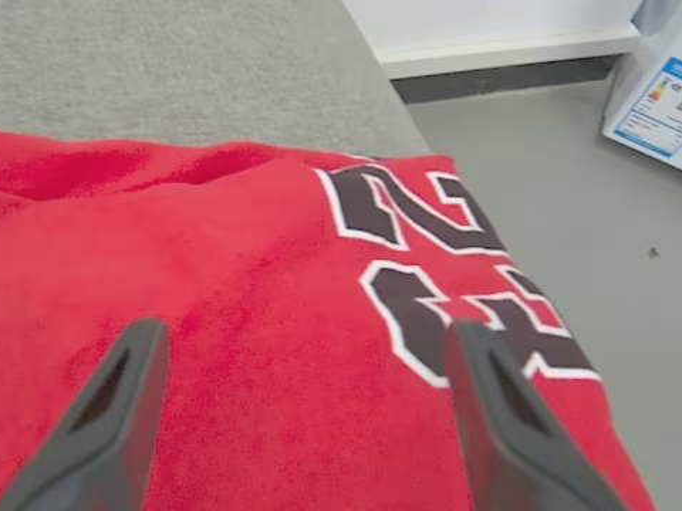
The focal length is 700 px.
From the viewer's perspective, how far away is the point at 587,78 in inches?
38.11

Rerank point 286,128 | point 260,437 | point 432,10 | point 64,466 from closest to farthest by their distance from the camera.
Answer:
point 64,466, point 260,437, point 286,128, point 432,10

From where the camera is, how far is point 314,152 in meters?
0.238

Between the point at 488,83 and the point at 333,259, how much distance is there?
2.512 ft

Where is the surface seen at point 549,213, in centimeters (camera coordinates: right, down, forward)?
(23.8, -4.9, 82.1)

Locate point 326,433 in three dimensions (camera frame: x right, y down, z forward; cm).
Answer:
(-0.4, 4.2, 16.2)

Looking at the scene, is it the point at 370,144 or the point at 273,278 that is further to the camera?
the point at 370,144

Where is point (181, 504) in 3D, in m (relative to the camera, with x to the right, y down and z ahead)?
(-0.035, 0.055, 0.147)

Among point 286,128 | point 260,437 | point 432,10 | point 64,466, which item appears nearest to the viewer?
point 64,466

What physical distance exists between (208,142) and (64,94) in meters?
0.052

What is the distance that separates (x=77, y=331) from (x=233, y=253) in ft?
0.152

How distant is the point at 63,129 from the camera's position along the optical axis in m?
0.227

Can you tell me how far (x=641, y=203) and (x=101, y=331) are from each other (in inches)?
32.03

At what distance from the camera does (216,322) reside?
167mm

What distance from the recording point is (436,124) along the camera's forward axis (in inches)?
34.62

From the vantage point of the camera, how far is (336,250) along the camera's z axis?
0.198m

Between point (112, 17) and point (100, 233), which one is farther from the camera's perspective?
point (112, 17)

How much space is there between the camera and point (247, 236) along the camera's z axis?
18.6 centimetres

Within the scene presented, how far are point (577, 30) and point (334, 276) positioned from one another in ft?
2.610

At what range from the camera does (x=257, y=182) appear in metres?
0.204

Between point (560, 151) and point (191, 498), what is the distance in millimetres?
826

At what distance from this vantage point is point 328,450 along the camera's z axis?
160 millimetres

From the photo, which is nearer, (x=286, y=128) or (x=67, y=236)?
(x=67, y=236)
